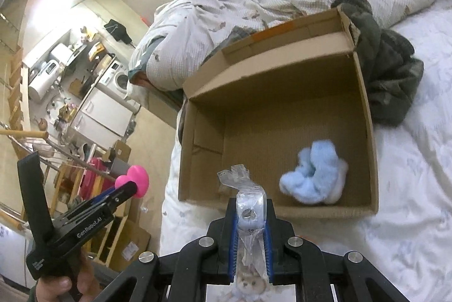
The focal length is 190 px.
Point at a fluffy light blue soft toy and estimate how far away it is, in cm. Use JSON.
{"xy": [317, 181], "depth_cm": 23.5}
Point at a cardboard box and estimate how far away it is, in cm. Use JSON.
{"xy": [284, 88], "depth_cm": 28.6}
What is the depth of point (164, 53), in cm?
52.0
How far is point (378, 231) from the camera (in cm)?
19.5
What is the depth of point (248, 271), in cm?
27.0
